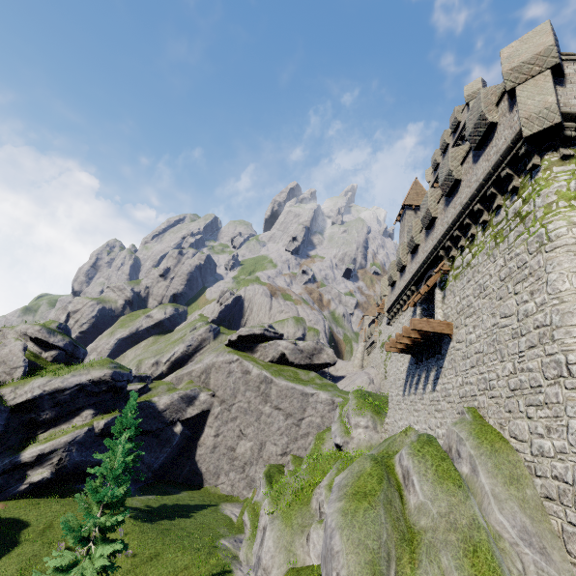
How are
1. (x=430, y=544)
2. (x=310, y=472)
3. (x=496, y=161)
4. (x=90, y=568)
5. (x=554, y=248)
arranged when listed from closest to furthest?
(x=430, y=544) → (x=554, y=248) → (x=496, y=161) → (x=90, y=568) → (x=310, y=472)

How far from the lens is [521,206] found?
10.1 metres

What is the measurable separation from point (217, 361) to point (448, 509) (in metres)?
44.5

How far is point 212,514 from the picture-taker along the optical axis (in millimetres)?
33818

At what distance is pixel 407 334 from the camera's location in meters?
15.8

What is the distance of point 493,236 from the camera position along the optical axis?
11629 millimetres

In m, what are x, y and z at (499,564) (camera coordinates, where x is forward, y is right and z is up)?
(5.83, 3.88, -5.10)

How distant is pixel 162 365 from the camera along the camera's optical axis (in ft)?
177

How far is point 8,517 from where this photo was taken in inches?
1018

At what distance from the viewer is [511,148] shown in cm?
1029

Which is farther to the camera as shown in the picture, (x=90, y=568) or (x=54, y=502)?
(x=54, y=502)

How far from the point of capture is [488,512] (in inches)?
308

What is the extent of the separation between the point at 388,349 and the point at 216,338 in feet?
165

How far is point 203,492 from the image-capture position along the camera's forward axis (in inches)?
1593

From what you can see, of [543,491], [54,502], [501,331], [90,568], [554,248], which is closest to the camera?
[543,491]

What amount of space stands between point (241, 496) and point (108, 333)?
4723 cm

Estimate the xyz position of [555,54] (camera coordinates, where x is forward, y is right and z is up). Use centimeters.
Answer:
(930, 801, 700)

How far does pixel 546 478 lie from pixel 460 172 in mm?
11989

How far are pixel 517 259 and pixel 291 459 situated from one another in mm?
35128

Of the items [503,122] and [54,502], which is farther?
[54,502]

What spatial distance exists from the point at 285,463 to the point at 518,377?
36061 millimetres

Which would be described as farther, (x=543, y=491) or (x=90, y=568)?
(x=90, y=568)

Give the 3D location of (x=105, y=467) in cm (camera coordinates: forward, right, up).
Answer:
(1862, -1099, -1080)
